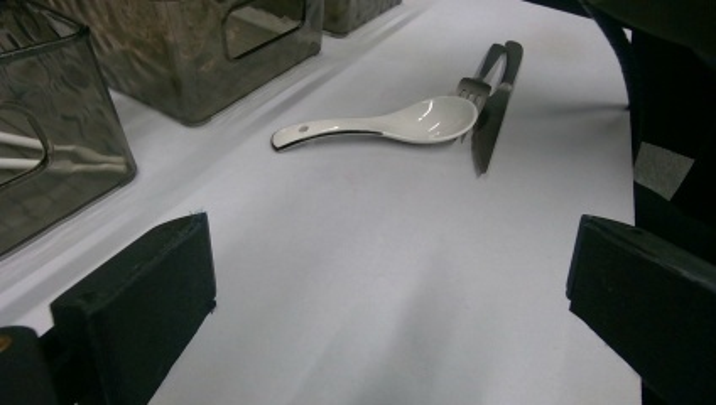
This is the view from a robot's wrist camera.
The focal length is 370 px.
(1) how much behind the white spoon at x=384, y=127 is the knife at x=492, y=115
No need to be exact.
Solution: 37 mm
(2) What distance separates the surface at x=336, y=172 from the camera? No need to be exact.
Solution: 221 mm
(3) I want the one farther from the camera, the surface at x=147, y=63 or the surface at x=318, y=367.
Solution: the surface at x=147, y=63
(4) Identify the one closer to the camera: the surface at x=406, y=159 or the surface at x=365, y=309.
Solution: the surface at x=365, y=309
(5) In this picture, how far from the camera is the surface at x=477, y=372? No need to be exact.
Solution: 151 mm
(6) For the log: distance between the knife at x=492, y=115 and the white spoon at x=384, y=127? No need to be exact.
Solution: 95 mm
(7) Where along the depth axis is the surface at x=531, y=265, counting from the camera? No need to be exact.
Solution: 192 mm
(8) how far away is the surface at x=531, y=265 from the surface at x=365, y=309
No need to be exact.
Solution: 93 mm
